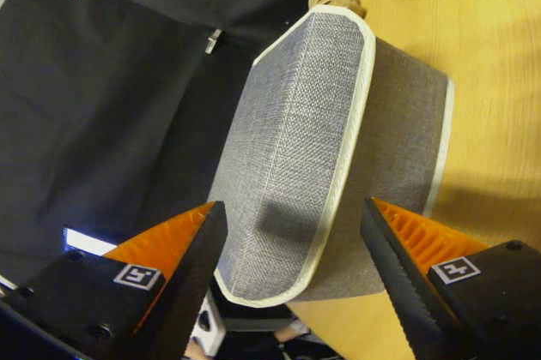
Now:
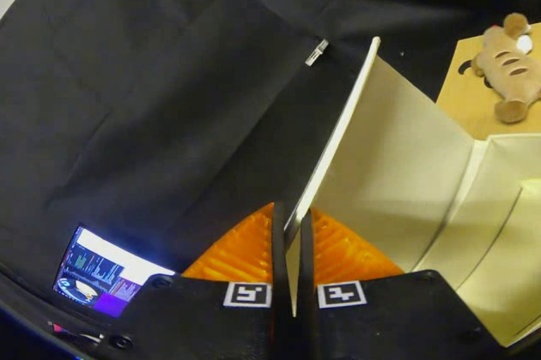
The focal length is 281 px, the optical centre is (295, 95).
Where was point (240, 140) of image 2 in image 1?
[168, 128]
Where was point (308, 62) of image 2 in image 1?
[208, 50]
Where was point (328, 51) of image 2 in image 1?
[222, 38]
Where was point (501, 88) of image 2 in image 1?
hidden
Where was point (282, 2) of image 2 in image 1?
[174, 8]
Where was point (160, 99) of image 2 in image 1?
[98, 110]
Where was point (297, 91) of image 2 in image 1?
[202, 77]
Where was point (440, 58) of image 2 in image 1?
hidden
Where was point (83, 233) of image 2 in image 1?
[69, 233]
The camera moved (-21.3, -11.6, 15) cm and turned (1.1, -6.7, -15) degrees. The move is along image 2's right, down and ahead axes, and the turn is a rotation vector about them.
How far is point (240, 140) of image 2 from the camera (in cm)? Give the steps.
Same point in image 1: (168, 128)
Lens distortion: too large to triangulate
Estimated depth ≈ 87.9 cm
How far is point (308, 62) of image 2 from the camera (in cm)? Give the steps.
Same point in image 1: (208, 50)
Lens distortion: too large to triangulate
Estimated depth ≈ 98.1 cm
